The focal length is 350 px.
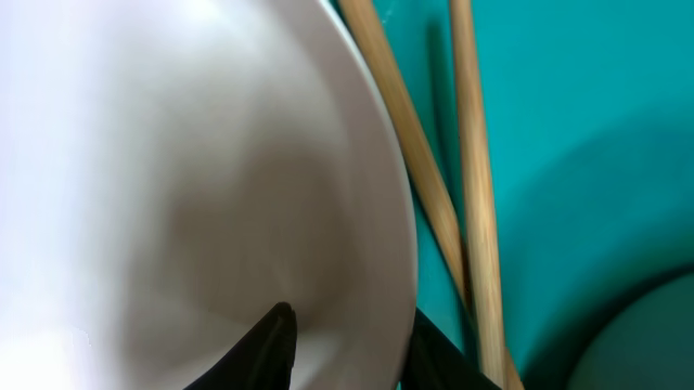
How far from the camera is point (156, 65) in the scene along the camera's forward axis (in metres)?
0.09

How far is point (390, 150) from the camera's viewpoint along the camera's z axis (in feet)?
0.26

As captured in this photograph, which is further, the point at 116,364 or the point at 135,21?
the point at 116,364

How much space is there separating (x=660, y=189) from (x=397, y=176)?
0.07 m

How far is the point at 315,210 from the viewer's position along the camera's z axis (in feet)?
0.30

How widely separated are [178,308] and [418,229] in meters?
0.07

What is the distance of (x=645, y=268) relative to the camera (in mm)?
99

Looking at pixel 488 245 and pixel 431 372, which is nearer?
pixel 431 372

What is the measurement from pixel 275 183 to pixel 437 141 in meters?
0.04

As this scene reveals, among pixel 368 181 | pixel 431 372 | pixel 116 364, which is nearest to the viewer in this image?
pixel 431 372

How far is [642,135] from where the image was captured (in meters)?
0.09

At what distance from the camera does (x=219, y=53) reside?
0.09 metres

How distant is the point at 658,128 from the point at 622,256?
36 mm

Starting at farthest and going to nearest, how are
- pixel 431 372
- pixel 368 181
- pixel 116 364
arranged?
pixel 116 364 → pixel 368 181 → pixel 431 372

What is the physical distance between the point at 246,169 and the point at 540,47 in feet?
0.27

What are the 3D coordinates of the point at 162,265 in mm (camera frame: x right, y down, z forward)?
(-53, 20, 101)

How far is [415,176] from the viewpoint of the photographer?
87mm

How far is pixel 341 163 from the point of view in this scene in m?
0.09

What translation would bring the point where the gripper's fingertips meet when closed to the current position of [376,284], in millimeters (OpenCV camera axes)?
(8, -12, -8)

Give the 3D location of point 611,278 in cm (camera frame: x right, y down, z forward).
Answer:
(7.6, 2.4, 10.0)

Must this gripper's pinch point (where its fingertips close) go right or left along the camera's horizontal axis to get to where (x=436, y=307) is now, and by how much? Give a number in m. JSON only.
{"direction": "right", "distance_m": 0.026}

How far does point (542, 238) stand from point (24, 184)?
141 mm

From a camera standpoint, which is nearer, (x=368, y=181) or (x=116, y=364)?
(x=368, y=181)

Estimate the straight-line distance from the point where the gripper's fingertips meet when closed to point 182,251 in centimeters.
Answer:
5.0

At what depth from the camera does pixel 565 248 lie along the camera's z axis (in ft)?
0.32

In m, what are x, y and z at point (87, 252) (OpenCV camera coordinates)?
(-0.074, 0.016, 0.098)
